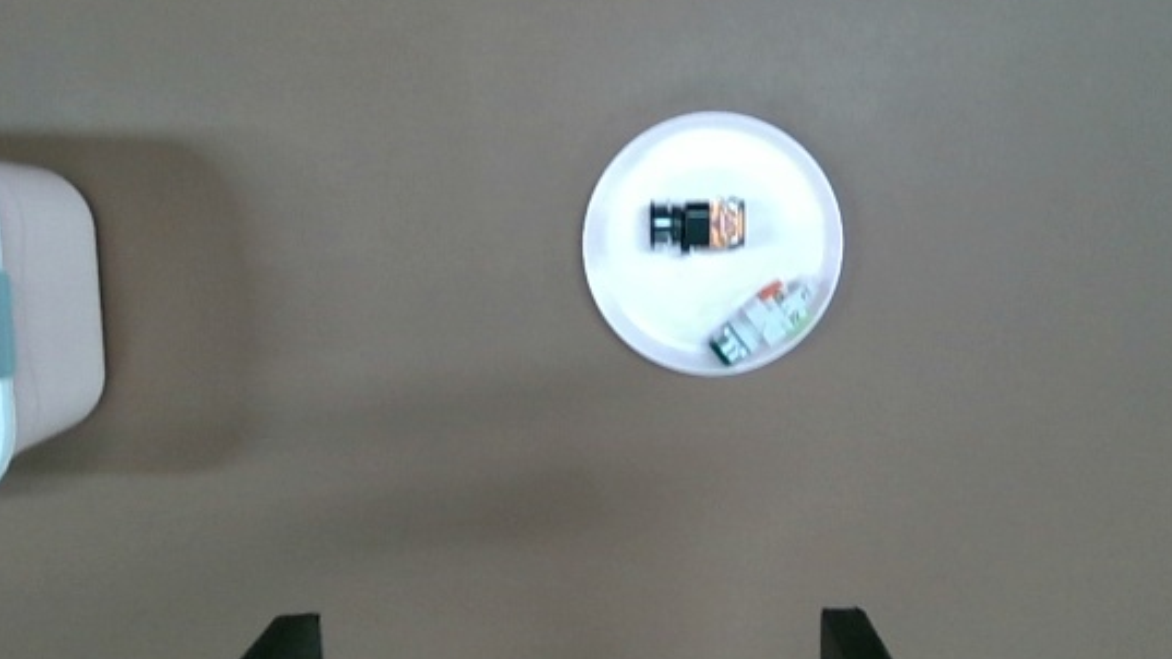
Give your best guess for how wide the white plate located at (662, 300) is. [centimeters] Tell me briefly. Probably around 18cm.
Camera distance of the white plate located at (662, 300) in centimeters? Tell me briefly. Around 62cm.
